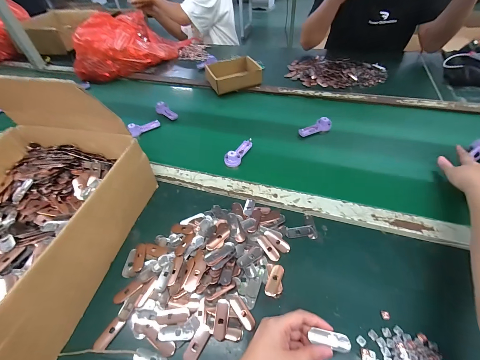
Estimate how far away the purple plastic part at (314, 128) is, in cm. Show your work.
Opposite edges: (298, 131), (331, 122)
True span ~ 9.3 cm
Apparent span = sqrt((331 - 298)**2 + (131 - 122)**2) = 34 px
Focal length ~ 240 px
Distance from the camera = focal length * true span / apparent span = 240 * 9.3 / 34 = 65.6 cm
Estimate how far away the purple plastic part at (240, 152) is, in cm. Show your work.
Opposite edges: (224, 163), (252, 144)
True span ~ 8.4 cm
Apparent span = sqrt((252 - 224)**2 + (163 - 144)**2) = 34 px
Distance from the camera = focal length * true span / apparent span = 240 * 8.4 / 34 = 59.3 cm
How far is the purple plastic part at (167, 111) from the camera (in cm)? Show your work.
Opposite edges: (156, 103), (175, 120)
True span ~ 7.9 cm
Apparent span = sqrt((175 - 156)**2 + (120 - 103)**2) = 25 px
Distance from the camera = focal length * true span / apparent span = 240 * 7.9 / 25 = 75.8 cm
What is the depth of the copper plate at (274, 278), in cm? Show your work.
Opposite edges: (275, 264), (272, 297)
True span ~ 5.4 cm
Apparent span = sqrt((275 - 272)**2 + (297 - 264)**2) = 33 px
Distance from the camera = focal length * true span / apparent span = 240 * 5.4 / 33 = 39.3 cm
